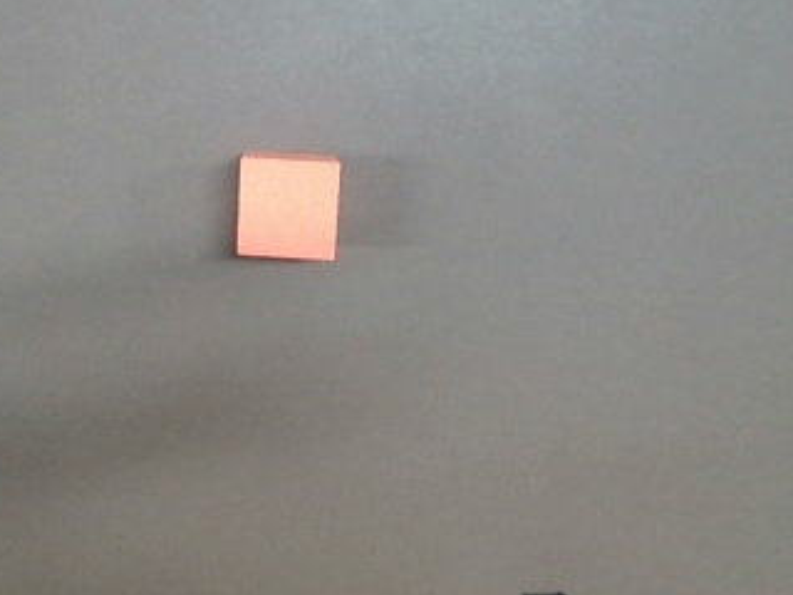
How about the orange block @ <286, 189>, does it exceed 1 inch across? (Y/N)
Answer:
Y
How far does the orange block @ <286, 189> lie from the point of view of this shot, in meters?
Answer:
0.57
